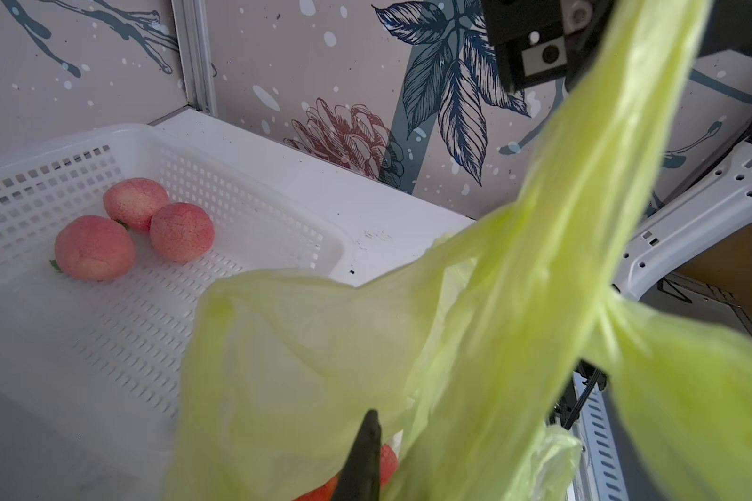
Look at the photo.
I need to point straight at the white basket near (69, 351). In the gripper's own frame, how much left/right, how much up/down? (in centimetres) 33 centimetres left / 14 centimetres down.
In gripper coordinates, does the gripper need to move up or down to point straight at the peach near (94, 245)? Down.
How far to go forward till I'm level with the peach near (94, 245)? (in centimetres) ~23 centimetres.
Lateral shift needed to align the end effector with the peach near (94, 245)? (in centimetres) 32 centimetres left.
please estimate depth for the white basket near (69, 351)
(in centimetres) ~31 centimetres.
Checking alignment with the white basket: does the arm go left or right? Left.
